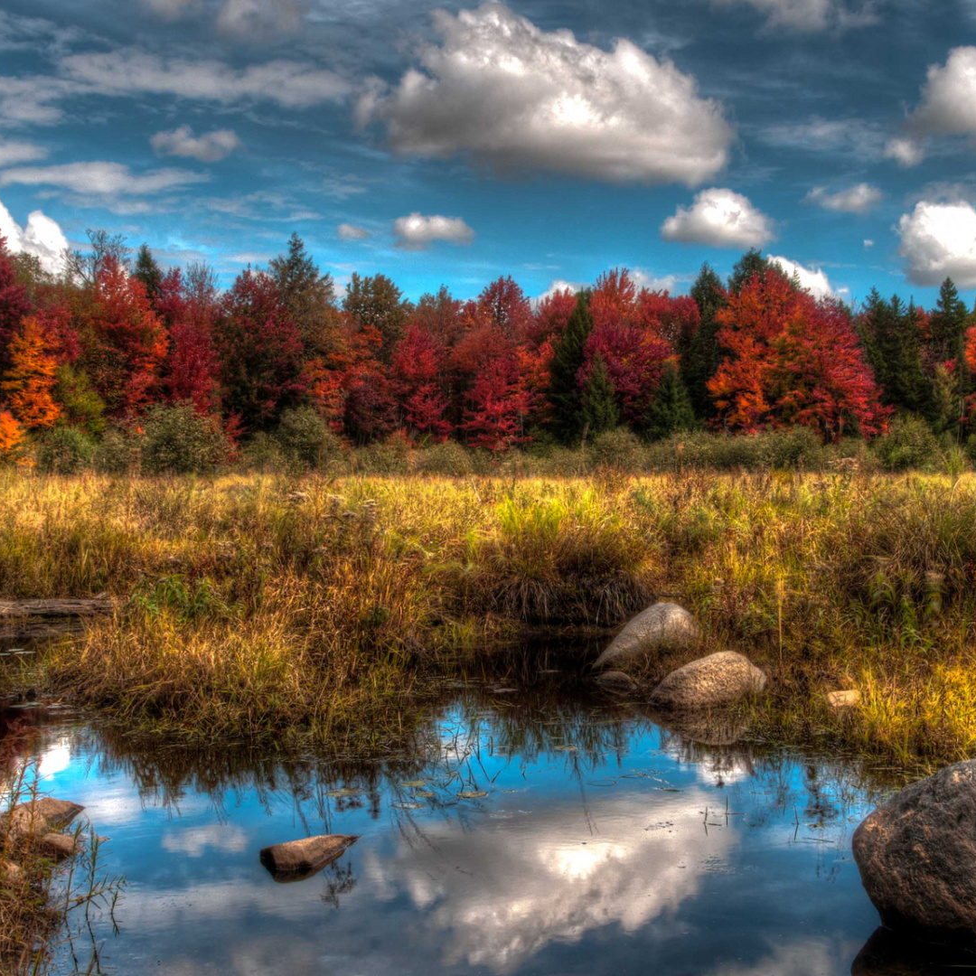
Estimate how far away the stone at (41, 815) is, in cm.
380.1
